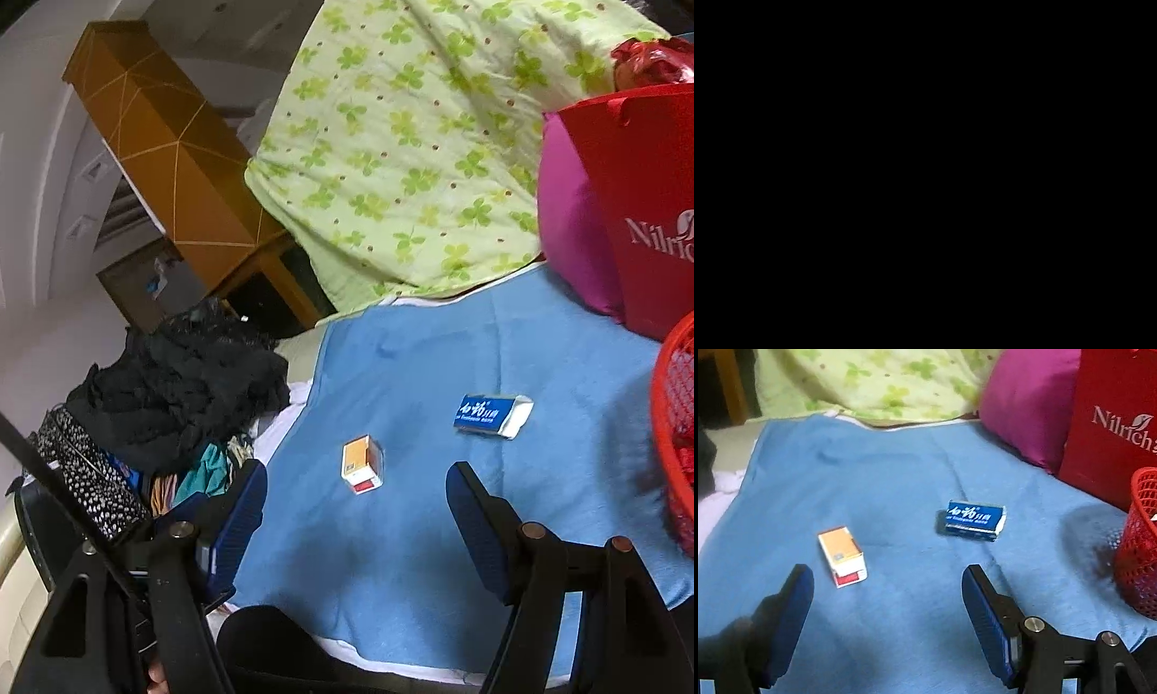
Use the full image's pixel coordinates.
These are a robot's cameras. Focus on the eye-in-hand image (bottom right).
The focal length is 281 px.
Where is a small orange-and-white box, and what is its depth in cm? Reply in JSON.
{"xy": [842, 556], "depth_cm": 37.0}
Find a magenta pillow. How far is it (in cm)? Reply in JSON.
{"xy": [1028, 399], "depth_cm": 55.3}
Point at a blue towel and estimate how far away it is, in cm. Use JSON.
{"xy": [896, 622], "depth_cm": 32.5}
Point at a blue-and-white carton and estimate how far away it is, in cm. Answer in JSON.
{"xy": [971, 519], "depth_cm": 40.5}
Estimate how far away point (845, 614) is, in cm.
34.2
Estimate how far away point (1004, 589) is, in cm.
33.4
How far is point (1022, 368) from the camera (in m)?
0.588
